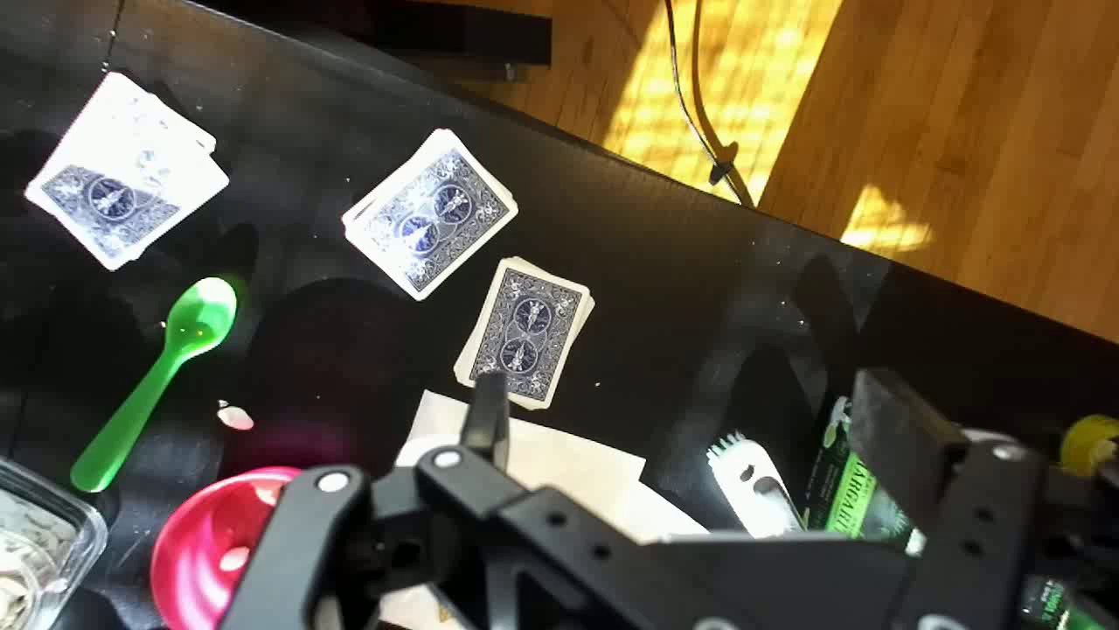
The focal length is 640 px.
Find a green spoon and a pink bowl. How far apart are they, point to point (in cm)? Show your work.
Green spoon: at (199, 318), depth ≈ 39.1 cm
Pink bowl: at (215, 523), depth ≈ 41.0 cm
Offset in the image plane ≈ 13.1 cm
Depth offset = 41.0 - 39.1 = 1.9 cm
Total distance = √(offset in the image plane² + depth offset²) = √(13.1² + 1.9²) = 13.2 cm
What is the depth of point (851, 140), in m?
1.209
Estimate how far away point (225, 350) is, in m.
0.406
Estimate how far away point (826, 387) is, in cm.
47.7
